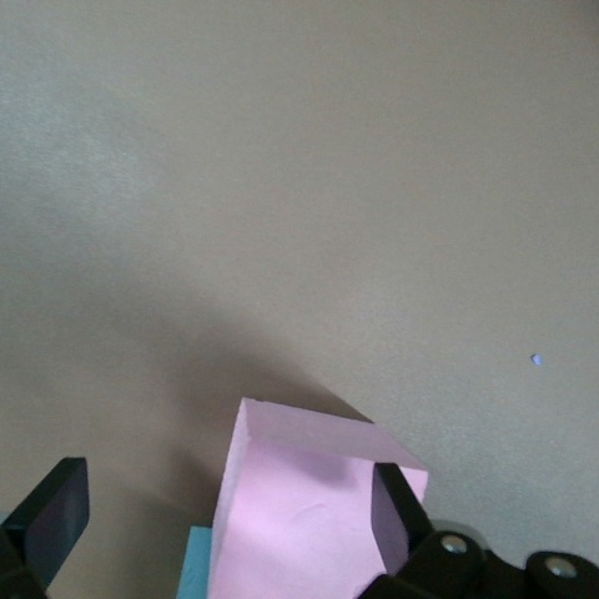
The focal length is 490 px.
Tell me the sideways distance I'd have to cover to line up with the light blue block at column 200, row 539. left: 1.6 cm
Estimate the left/right move needed to align the gripper with the pink block at column 291, row 523. right: 2.0 cm
How far do you have to raise or lower the gripper, in its own frame, to point straight at the light blue block at column 200, row 539? down: 4.3 cm
Along the tool's pointing axis, how far past the tip is the light blue block at column 200, row 539? around 4.1 cm
